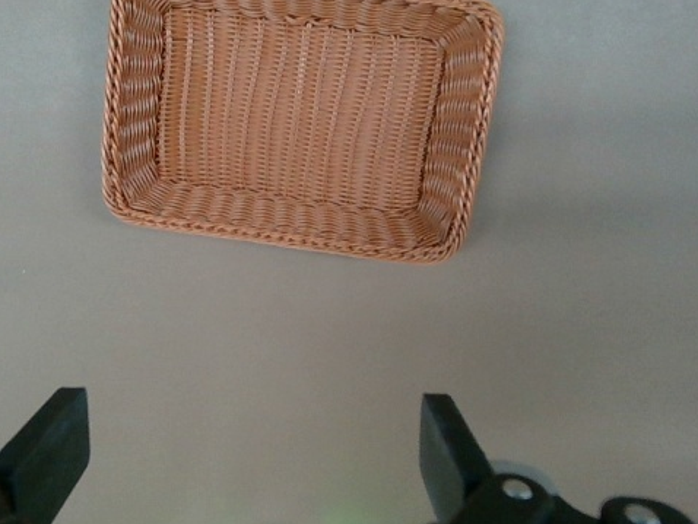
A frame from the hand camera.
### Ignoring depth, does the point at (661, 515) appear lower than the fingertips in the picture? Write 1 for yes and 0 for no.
1.

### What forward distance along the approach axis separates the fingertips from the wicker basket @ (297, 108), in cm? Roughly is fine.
Approx. 42 cm.

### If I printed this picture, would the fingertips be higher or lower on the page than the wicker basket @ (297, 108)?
Lower.

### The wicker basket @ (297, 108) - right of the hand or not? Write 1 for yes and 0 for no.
1

